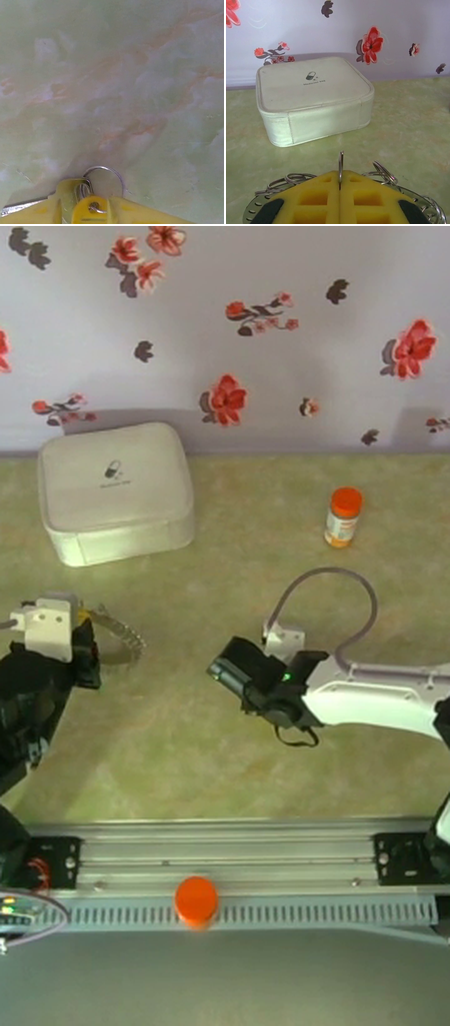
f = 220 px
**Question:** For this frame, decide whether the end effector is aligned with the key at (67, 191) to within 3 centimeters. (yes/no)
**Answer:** Yes.

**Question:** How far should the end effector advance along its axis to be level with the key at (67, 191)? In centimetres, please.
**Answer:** 2.4

